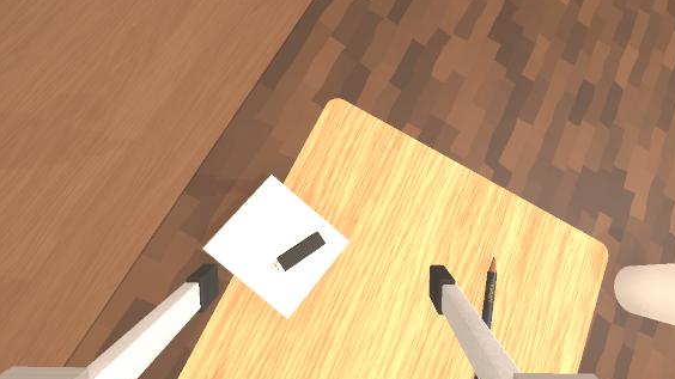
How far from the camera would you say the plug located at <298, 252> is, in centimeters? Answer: 29.6 cm
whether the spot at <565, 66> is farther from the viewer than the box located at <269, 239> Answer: yes
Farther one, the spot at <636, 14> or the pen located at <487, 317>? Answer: the spot at <636, 14>
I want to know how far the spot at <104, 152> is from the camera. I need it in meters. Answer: 1.033 m
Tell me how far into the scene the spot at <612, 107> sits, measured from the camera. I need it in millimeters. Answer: 423 mm
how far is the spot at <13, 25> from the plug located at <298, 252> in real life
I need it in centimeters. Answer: 131.0 cm
